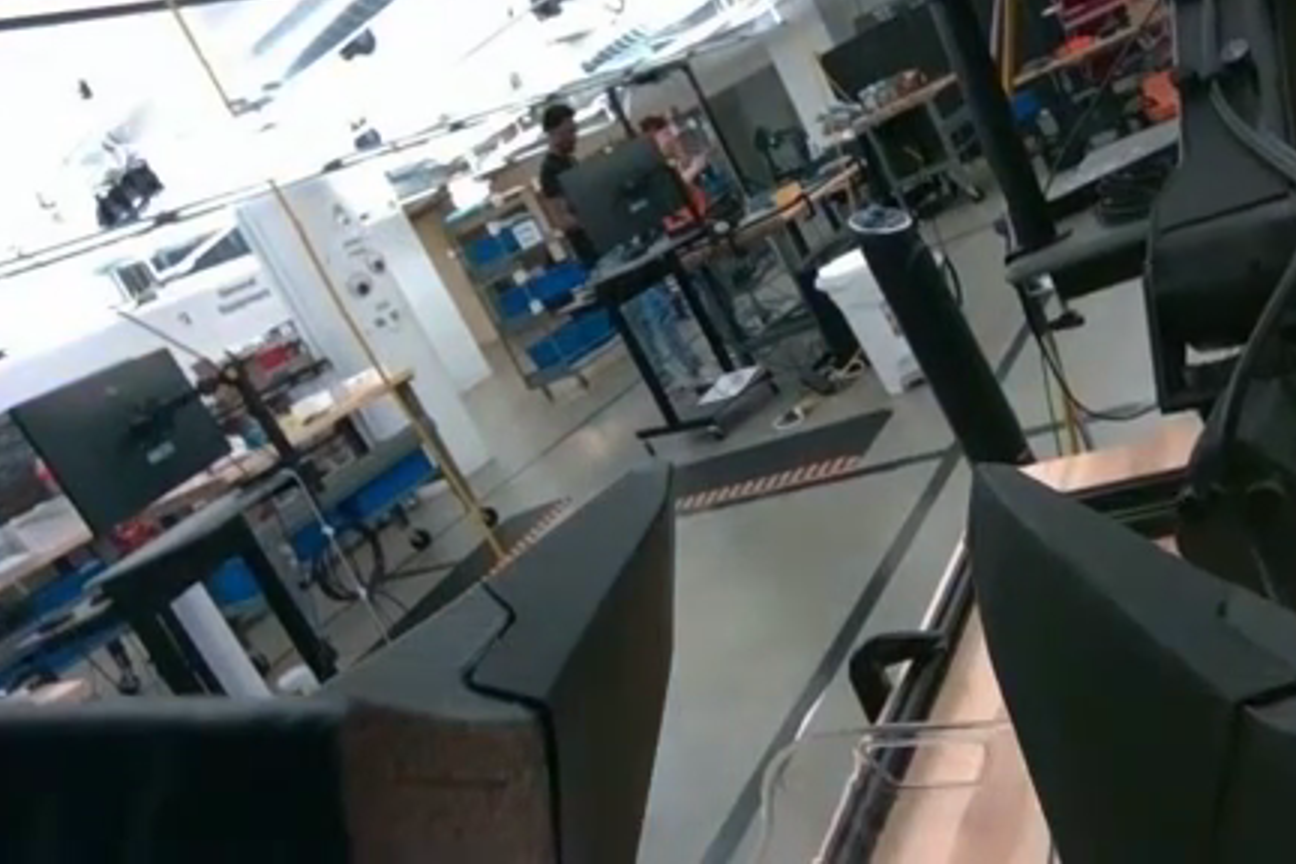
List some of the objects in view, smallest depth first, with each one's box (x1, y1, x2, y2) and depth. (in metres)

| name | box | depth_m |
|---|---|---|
| black computer monitor | [12, 351, 231, 534] | 2.801 |
| blue storage bin | [207, 558, 261, 609] | 3.785 |
| white trash bin | [816, 249, 921, 396] | 3.964 |
| black computer monitor | [561, 138, 687, 252] | 4.626 |
| standing desk | [591, 231, 777, 453] | 4.691 |
| black computer monitor | [819, 6, 951, 99] | 5.927 |

